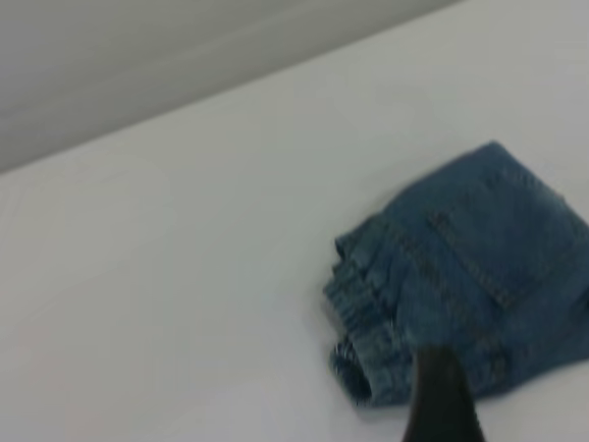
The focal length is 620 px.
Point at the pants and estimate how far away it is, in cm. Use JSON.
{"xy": [488, 265], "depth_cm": 59.0}
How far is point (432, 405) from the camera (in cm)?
10.0
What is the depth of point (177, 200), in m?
0.664
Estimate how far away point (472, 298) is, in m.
0.572
